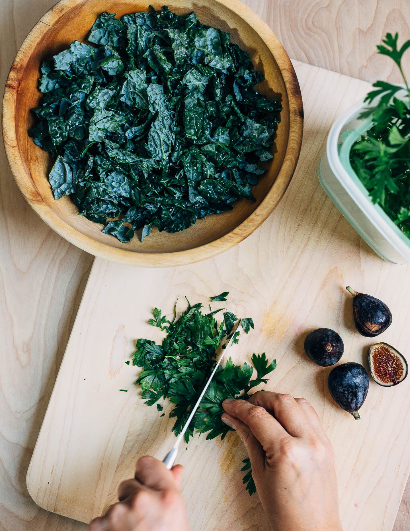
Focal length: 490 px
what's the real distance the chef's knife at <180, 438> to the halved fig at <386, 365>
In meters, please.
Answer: 0.217
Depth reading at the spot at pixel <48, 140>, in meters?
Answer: 0.442
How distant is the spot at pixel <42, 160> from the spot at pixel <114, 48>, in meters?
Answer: 0.121
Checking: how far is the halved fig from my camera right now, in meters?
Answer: 0.493
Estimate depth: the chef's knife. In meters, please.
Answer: 0.443
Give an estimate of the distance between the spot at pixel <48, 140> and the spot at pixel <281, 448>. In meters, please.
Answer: 0.346
